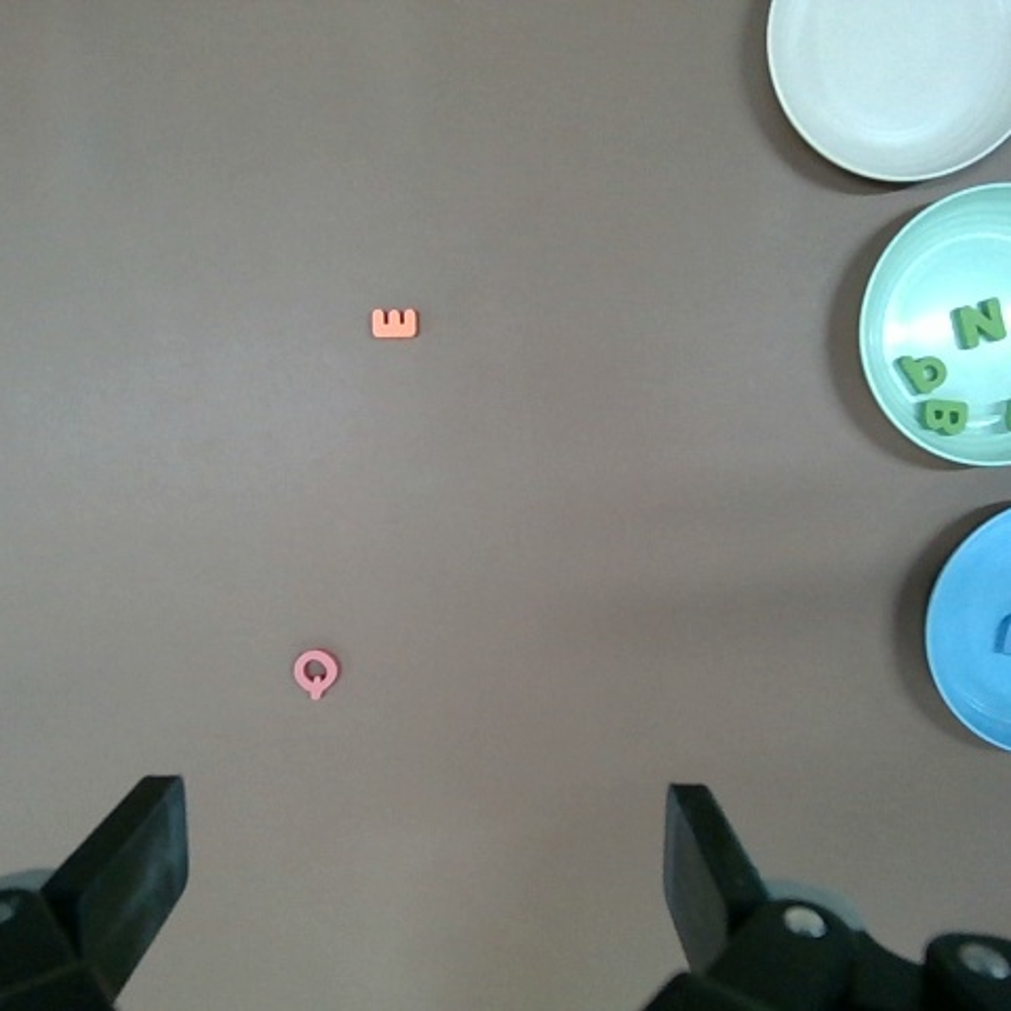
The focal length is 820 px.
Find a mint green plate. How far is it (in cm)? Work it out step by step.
Position in the image: (1003, 304)
Opposite edges: (999, 184), (999, 464)
Size in the image = 464 − 184 = 280 px
True size ≈ 19.7 cm
Distance = focal length × true size ÷ size in the image = 820 × 19.7 ÷ 280 = 57.7 cm
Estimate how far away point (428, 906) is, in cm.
65.3
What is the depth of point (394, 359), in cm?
61.1
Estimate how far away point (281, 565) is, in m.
0.628
